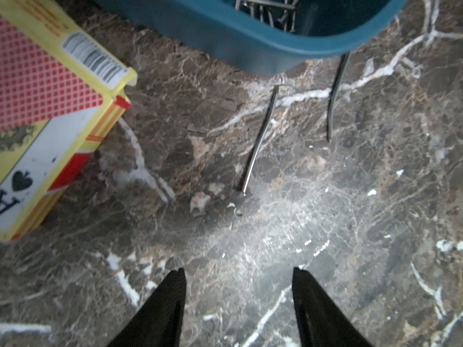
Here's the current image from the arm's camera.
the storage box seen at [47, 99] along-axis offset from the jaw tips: 1.6 inches
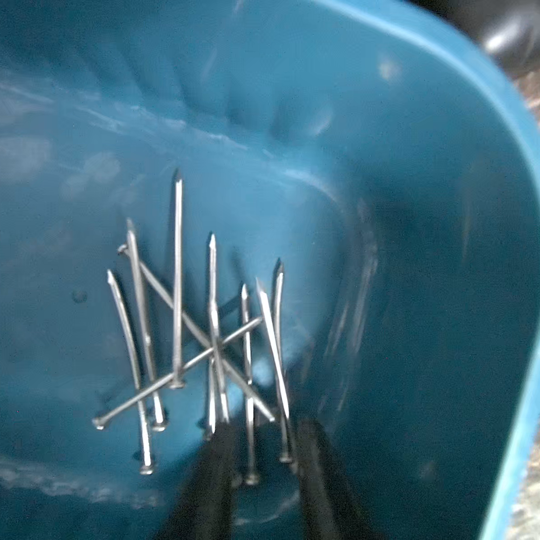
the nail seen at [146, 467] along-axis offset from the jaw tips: 0.4 inches
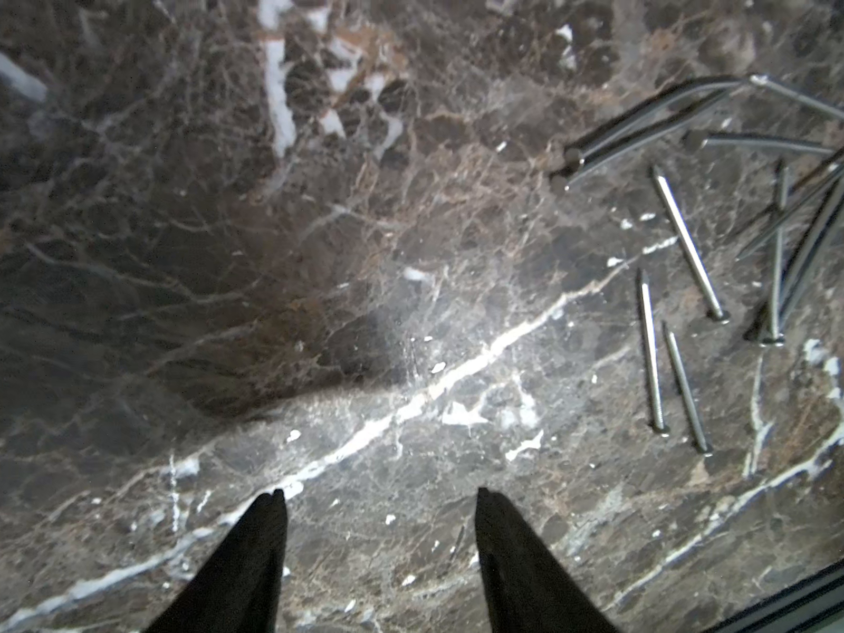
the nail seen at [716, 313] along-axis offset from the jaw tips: 2.7 inches
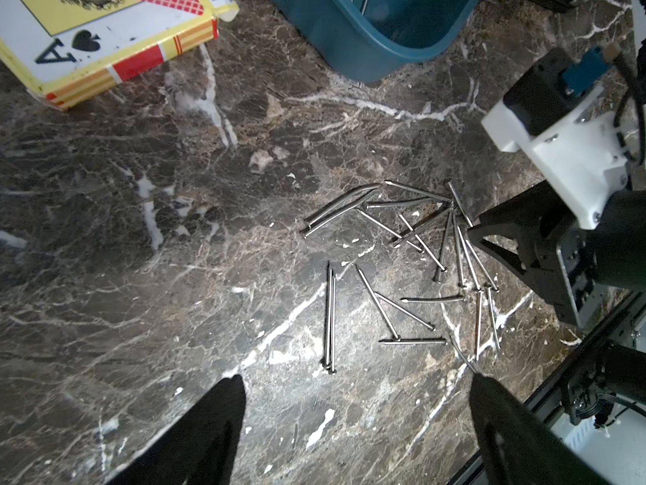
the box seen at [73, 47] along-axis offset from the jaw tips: 3.5 inches
